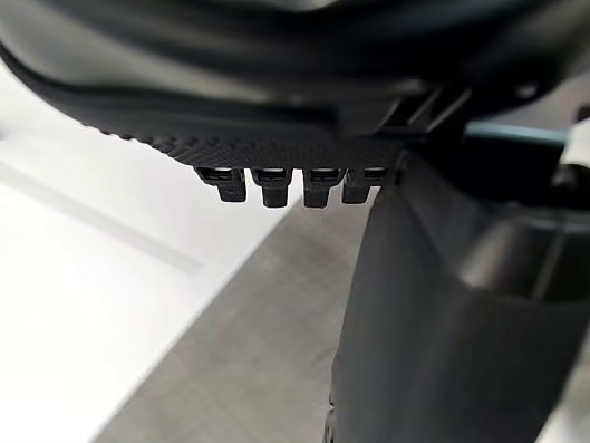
Is pixel x=41, y=135 in front of pixel x=132, y=237, as seen from the camera?
[A] Yes
[B] No
[A] Yes
Estimate the true distance between pixel x=132, y=237 and pixel x=155, y=193.
[A] 9.8 cm
[B] 6.7 cm
[C] 14.2 cm
[B] 6.7 cm
Hey, which is nearer the camera, pixel x=155, y=193 or pixel x=423, y=413?
[A] pixel x=423, y=413
[B] pixel x=155, y=193
[A] pixel x=423, y=413
Work out how far pixel x=99, y=82 is from the camera's viewpoint.
[A] 2.8 cm
[B] 5.1 cm
[B] 5.1 cm
Say the depth of pixel x=222, y=398.
[A] 58.1 cm
[B] 37.8 cm
[A] 58.1 cm
Straight-line distance, pixel x=423, y=413 to pixel x=41, y=135?
[A] 63.9 cm
[B] 35.8 cm
[C] 20.0 cm
[B] 35.8 cm
Report the depth value at pixel x=280, y=423.
[A] 53.3 cm
[B] 116.1 cm
[C] 11.2 cm
[D] 24.5 cm
[A] 53.3 cm
